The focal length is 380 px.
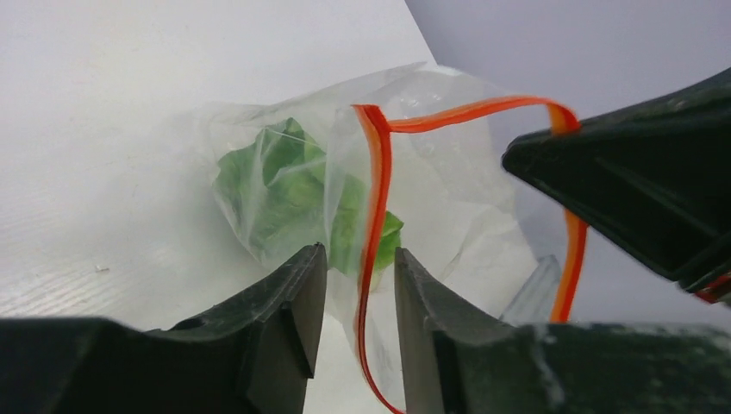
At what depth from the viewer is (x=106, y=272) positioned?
11.31 inches

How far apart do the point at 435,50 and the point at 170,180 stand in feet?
1.847

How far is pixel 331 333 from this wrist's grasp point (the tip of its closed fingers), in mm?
269

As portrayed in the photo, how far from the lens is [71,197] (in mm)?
287

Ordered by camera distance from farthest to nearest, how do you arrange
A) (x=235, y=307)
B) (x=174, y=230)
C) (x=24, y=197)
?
(x=174, y=230), (x=24, y=197), (x=235, y=307)

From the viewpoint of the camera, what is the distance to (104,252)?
29.0cm

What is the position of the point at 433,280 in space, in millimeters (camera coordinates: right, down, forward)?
(17, 19, 104)

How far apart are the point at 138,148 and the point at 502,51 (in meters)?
0.585

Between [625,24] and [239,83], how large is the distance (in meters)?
0.543

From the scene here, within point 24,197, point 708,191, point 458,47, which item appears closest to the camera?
point 708,191

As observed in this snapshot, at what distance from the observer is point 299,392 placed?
10.8 centimetres

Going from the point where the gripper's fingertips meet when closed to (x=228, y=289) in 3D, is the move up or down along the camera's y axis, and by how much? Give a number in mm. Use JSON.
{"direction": "down", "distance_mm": 55}

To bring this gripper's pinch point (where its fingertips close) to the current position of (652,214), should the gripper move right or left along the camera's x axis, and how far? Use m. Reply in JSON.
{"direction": "right", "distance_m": 0.115}

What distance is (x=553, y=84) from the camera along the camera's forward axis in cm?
61.9

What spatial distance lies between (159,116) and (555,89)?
58.7 centimetres

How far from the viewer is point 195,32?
0.396 m

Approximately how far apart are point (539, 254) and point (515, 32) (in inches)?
16.16

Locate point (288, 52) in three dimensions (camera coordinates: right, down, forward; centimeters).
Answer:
(-10.4, -20.0, 46.9)

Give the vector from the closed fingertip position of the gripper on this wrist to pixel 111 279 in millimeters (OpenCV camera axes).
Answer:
(-197, 37, 138)

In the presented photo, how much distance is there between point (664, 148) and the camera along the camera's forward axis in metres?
0.134

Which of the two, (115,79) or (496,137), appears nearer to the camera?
(115,79)

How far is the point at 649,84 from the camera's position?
1.792 ft

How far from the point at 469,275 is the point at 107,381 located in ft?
1.840

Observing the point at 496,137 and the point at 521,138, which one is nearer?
the point at 521,138

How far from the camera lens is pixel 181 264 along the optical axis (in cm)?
32.2

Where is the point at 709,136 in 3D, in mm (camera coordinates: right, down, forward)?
(115, -25, 126)

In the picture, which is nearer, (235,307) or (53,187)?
(235,307)
